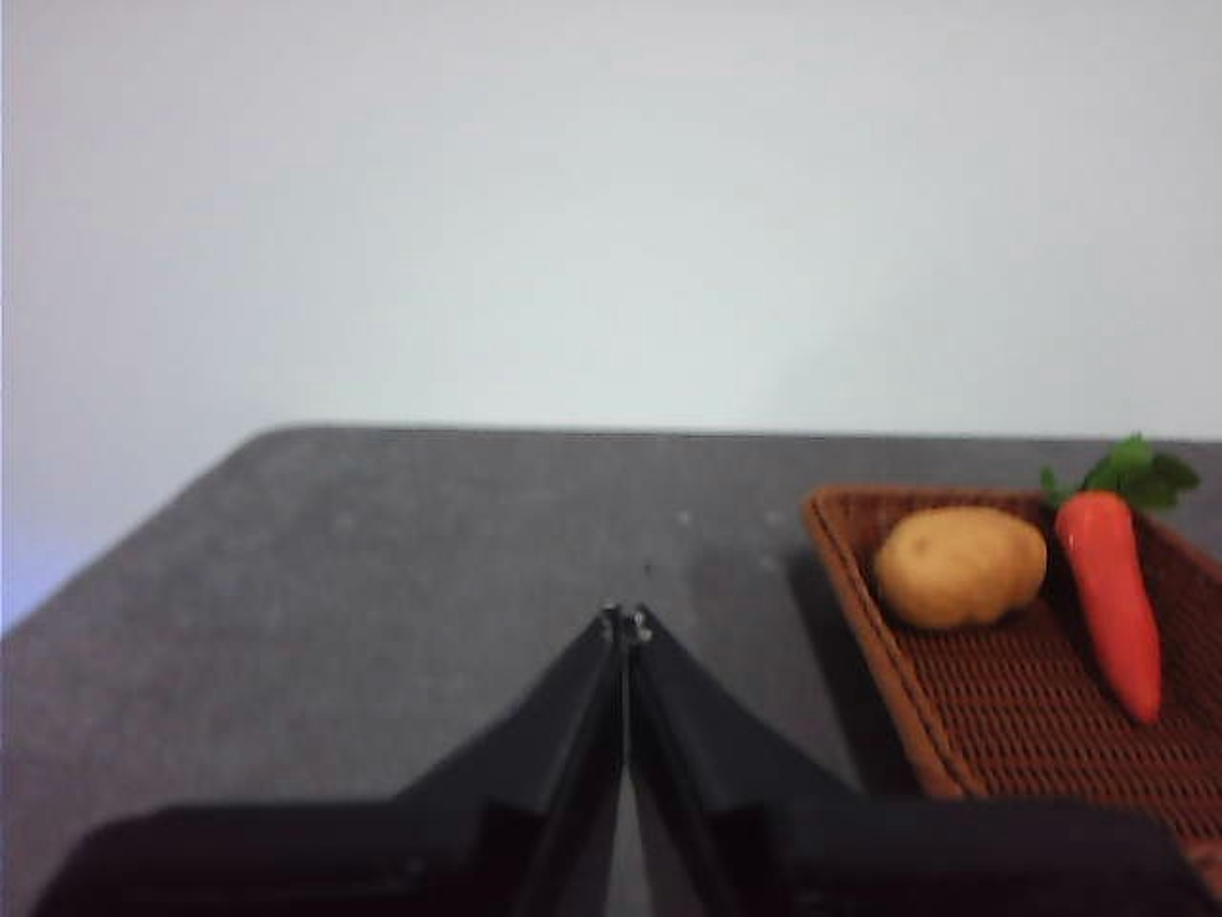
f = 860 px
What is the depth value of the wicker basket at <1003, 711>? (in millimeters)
Around 404 millimeters.
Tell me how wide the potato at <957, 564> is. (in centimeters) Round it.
roughly 9 centimeters
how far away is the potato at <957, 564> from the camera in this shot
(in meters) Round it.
Approximately 0.44 meters.
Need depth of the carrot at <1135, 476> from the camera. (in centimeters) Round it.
Around 48 centimeters.
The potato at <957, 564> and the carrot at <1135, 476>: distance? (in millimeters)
Around 131 millimeters, point to point.
